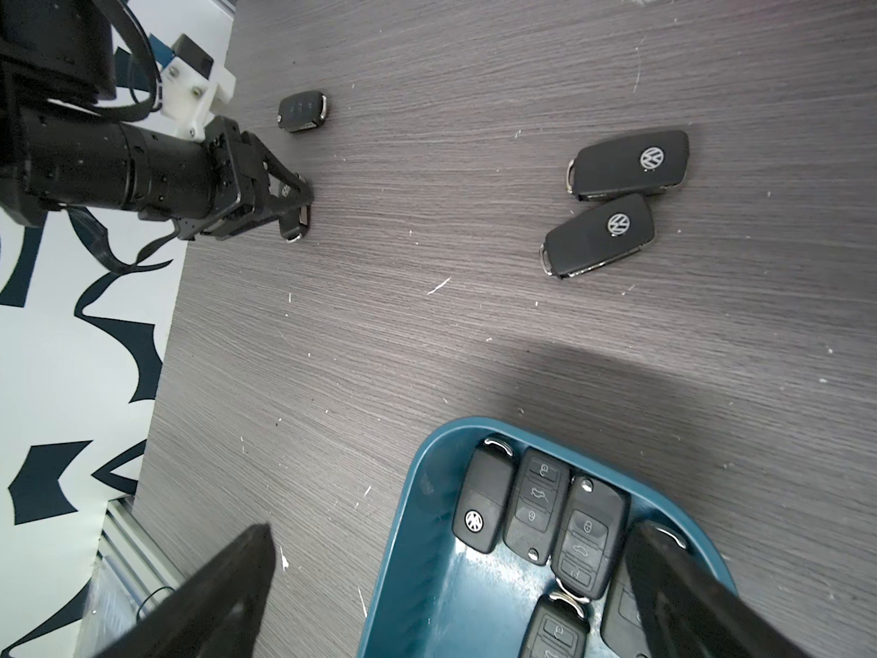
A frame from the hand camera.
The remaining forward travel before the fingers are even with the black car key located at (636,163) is 0.18 m.
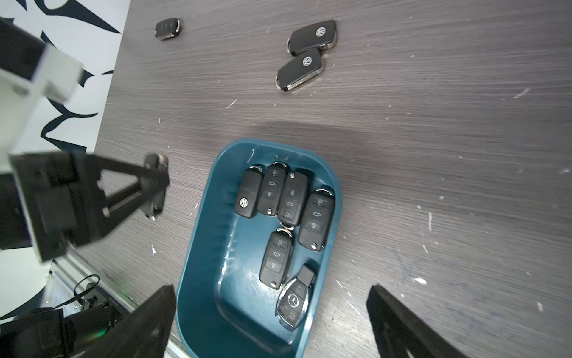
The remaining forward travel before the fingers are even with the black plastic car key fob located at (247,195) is 0.18 m.
